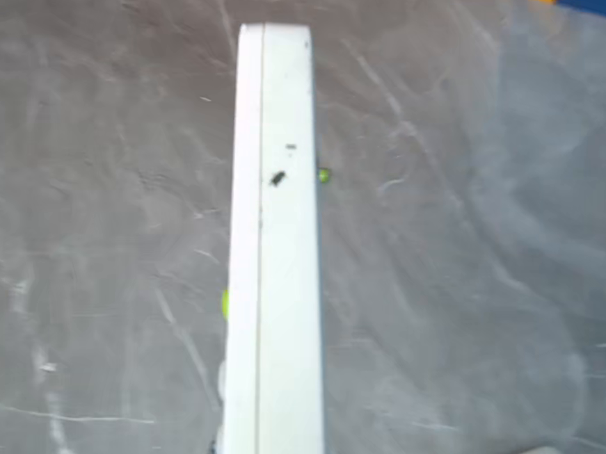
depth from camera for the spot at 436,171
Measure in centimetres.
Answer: Roughly 40.0cm.
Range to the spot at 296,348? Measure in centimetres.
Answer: The depth is 7.1cm.
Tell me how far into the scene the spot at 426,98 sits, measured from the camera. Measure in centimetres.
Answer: It's roughly 43.6cm from the lens.
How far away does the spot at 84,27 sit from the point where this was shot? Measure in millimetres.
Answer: Estimated at 505mm.
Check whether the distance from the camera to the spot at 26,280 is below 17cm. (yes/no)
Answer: no
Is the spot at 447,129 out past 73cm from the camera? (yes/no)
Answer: no
